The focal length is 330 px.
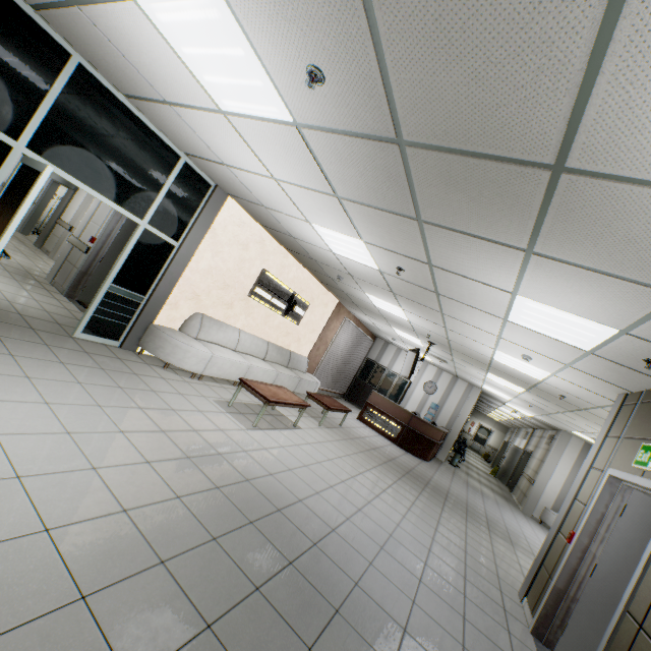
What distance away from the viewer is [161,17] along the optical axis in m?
2.42

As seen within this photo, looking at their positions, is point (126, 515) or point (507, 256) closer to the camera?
point (126, 515)

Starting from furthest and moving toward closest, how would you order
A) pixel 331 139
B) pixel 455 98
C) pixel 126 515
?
pixel 331 139, pixel 126 515, pixel 455 98

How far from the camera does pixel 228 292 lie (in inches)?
276

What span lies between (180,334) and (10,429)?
348cm

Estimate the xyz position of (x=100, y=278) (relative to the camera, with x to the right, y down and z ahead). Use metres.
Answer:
(-4.91, -1.03, 7.09)

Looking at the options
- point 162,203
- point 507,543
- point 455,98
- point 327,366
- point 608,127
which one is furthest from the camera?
point 327,366

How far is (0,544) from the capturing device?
1.74m

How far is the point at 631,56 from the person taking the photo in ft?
4.03

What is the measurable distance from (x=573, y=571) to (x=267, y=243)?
23.7 feet

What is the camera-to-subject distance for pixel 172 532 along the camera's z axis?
2.43 m

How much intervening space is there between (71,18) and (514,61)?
4.04 m

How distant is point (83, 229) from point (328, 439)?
23.1ft

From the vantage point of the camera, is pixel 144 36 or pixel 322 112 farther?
pixel 144 36

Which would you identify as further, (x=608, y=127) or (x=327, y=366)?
(x=327, y=366)

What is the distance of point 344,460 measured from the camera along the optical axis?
632cm

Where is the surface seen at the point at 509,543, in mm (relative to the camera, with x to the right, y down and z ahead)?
(3918, 4656, 6945)

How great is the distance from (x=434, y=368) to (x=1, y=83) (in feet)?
46.8

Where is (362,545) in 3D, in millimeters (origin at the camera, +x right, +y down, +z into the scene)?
(421, 2497, 3691)

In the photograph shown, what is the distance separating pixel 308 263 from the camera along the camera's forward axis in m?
7.96

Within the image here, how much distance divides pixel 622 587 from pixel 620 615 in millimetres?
1515

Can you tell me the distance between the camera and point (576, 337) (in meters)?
3.81

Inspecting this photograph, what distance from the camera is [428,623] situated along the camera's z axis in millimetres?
3020
